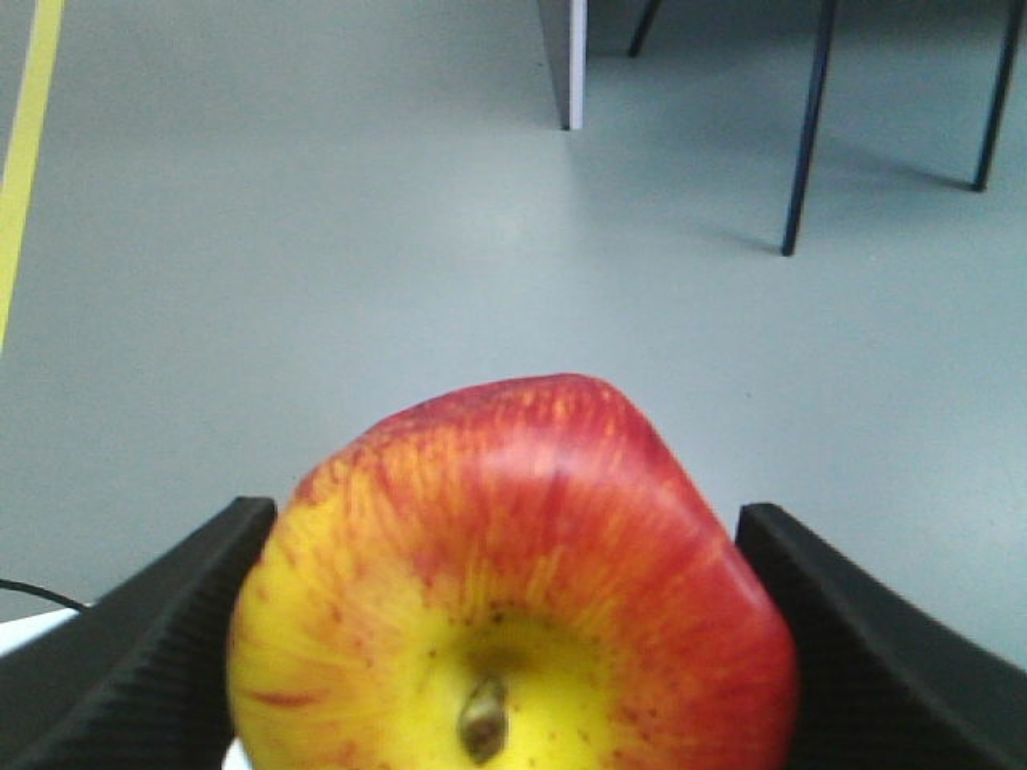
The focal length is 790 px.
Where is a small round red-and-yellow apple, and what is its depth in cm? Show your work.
Location: (514, 560)
Endpoints: (251, 571), (751, 571)
Span in the image = 751 - 251 = 500 px
Actual span: about 6.4 cm
Distance from the camera = focal length * actual span / span in the image = 790 * 6.4 / 500 = 10.1 cm
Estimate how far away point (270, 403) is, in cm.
126.1
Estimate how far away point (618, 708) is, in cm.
9.8
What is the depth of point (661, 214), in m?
1.362
